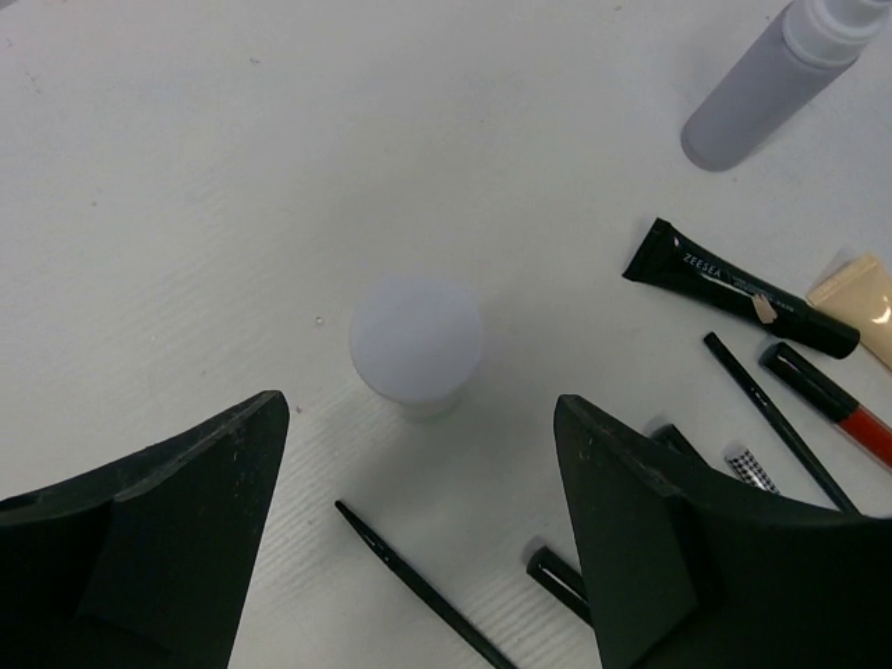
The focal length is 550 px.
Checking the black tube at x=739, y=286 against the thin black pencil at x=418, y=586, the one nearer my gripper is the thin black pencil.
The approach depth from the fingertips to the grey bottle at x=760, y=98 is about 119 millimeters.
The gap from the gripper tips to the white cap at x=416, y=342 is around 36 millimeters.
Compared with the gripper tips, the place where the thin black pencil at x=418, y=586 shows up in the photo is lower.
